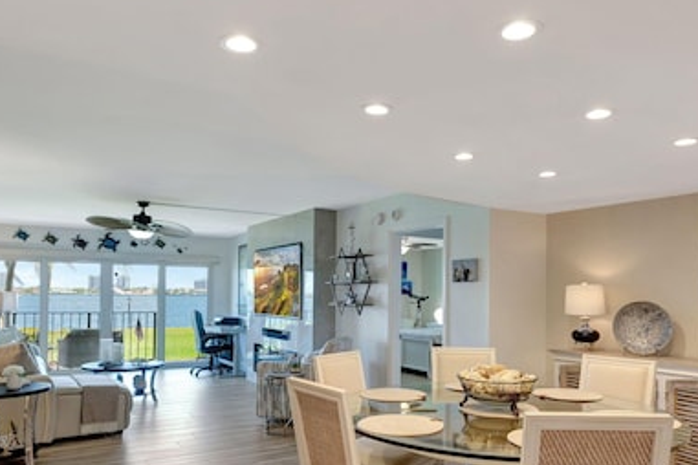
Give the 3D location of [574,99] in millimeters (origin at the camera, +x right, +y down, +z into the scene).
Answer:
(914, -530, 2246)

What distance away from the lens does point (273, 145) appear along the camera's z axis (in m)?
3.92

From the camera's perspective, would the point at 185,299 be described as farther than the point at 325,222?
Yes

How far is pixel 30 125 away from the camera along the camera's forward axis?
11.6 ft

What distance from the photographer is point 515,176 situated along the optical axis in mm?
3609

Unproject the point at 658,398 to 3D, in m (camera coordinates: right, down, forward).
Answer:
(2.17, 1.17, 3.69)

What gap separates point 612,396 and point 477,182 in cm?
164

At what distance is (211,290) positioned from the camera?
10504 mm

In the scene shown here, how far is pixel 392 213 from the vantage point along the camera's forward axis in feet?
19.3

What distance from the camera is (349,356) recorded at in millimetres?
3533

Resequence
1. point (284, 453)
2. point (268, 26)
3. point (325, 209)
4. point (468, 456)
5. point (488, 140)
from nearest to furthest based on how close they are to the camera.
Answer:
point (268, 26), point (468, 456), point (488, 140), point (284, 453), point (325, 209)

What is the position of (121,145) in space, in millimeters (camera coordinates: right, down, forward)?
(-1639, -614, 4010)

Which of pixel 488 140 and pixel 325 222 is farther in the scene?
pixel 325 222

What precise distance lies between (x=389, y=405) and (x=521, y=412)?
0.70 metres

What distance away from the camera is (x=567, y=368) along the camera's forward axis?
4.45 meters

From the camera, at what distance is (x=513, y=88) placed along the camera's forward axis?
7.08 feet

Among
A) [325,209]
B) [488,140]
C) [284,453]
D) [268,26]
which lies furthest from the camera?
[325,209]

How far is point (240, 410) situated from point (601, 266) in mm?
4124

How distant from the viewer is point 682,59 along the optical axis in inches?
72.6

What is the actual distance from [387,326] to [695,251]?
2.98 m

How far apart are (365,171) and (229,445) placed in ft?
9.14

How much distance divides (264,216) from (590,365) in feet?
16.8

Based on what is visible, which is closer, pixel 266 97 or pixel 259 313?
pixel 266 97
